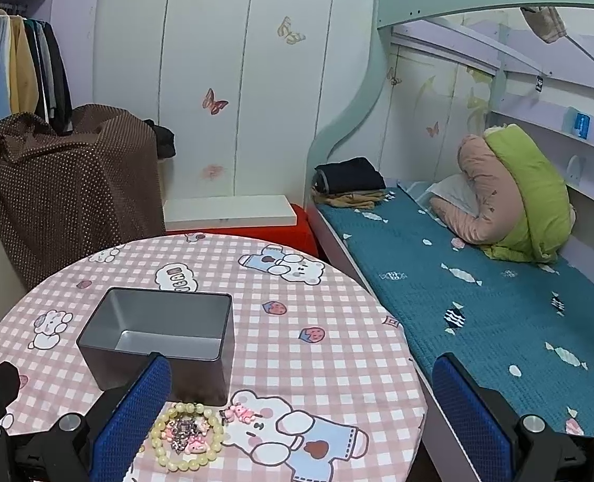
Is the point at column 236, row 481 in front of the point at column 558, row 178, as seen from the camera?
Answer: yes
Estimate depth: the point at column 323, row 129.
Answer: 160 cm
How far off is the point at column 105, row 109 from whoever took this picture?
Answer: 110 cm
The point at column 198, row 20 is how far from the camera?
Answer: 122 cm
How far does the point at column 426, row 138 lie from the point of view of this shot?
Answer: 172 cm
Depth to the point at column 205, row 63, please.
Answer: 133 cm
